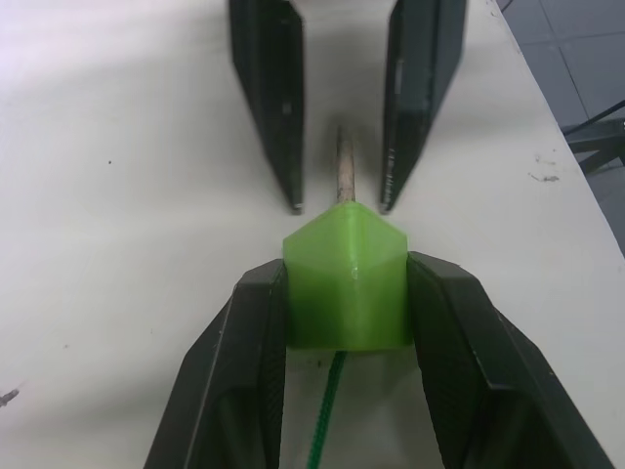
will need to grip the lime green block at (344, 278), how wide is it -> Close to 2.8 centimetres.
